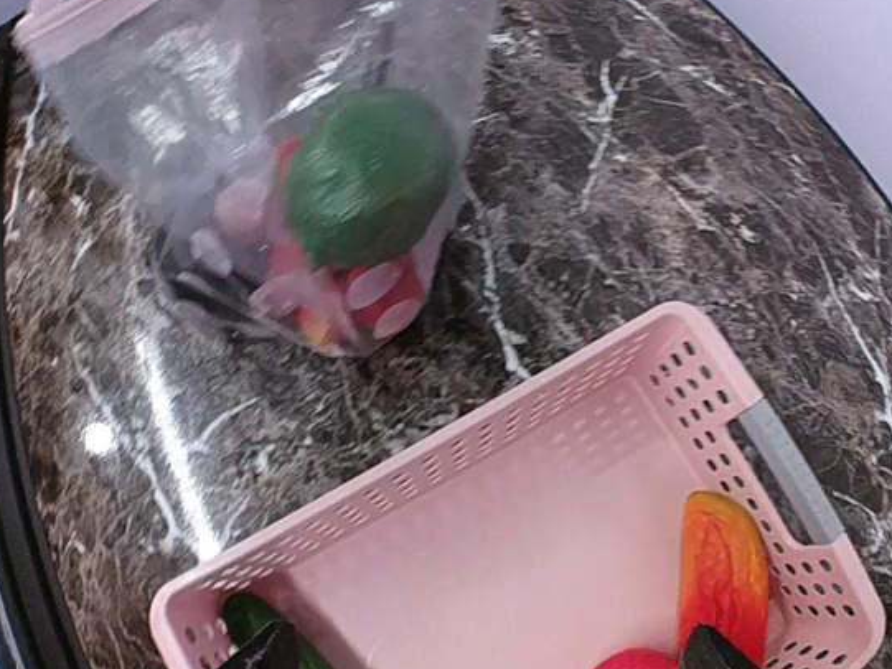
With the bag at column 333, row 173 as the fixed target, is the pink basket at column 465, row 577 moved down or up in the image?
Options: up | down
up
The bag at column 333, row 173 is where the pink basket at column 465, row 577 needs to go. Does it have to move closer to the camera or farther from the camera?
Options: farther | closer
closer
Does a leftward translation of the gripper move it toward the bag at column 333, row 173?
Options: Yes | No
Yes
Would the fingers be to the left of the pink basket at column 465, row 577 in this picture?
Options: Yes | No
No
